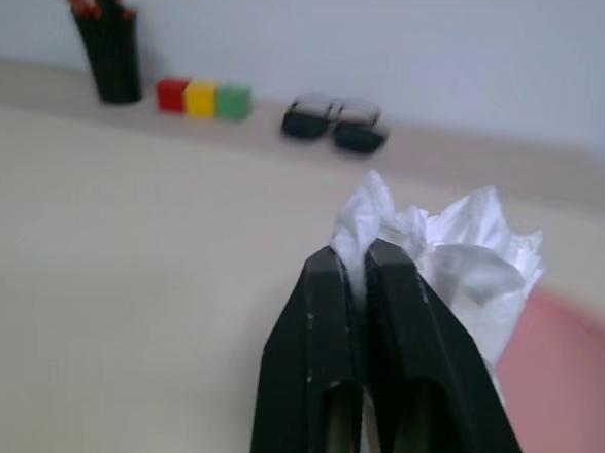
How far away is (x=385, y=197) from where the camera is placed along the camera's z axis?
10.7cm

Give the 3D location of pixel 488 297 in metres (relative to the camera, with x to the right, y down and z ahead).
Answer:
(0.045, 0.017, 0.098)

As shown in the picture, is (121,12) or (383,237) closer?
(383,237)

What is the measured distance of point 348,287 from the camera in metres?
0.076

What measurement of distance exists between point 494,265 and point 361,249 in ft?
0.124

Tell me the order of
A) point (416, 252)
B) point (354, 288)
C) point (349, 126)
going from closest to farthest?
point (354, 288)
point (416, 252)
point (349, 126)

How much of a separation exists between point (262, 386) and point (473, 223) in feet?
0.264

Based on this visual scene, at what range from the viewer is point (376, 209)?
0.099 meters

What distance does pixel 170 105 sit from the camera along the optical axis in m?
0.591

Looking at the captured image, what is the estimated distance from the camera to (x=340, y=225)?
9.6cm

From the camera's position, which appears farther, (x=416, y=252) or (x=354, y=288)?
(x=416, y=252)

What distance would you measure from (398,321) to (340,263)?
20 mm

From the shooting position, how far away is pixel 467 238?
0.111 meters

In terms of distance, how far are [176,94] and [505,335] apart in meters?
0.573

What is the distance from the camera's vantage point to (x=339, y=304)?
67mm

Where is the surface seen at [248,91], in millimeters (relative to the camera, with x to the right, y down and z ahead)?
(-75, -192, 577)

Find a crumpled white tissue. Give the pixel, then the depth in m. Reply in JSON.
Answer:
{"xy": [467, 259], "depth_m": 0.102}

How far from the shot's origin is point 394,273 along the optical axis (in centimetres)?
7.2
